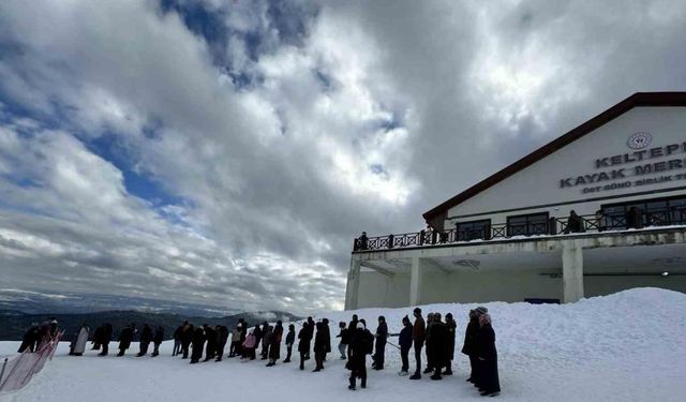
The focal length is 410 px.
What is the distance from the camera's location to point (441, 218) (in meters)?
27.3

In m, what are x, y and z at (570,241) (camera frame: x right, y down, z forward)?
(10.24, 1.83, 18.36)

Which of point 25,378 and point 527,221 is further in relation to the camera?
point 527,221

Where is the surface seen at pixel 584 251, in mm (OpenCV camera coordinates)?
(10927, 2277, 18453)

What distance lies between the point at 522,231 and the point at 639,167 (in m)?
6.26

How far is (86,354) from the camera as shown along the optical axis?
55.2 feet

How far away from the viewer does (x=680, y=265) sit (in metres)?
18.7

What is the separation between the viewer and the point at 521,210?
23.6 meters

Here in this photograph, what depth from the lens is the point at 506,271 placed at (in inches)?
945

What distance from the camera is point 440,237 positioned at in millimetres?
24375

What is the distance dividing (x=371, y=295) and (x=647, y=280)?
15521 mm

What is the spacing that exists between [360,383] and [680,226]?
14.9m

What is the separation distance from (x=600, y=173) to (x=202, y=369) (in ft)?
68.3

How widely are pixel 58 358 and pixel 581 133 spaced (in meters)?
26.4

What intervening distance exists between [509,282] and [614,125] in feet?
33.3

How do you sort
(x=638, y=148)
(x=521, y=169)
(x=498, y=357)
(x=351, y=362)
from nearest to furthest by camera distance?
(x=351, y=362) → (x=498, y=357) → (x=638, y=148) → (x=521, y=169)

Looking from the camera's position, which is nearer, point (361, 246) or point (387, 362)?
point (387, 362)

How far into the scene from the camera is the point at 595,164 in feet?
70.8

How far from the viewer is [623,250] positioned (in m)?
17.8

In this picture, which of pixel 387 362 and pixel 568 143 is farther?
pixel 568 143

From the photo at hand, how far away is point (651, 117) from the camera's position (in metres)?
20.6

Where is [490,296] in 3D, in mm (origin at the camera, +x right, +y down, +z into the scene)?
(8761, 5671, 24266)

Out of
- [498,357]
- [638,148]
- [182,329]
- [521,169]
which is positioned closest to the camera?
[498,357]
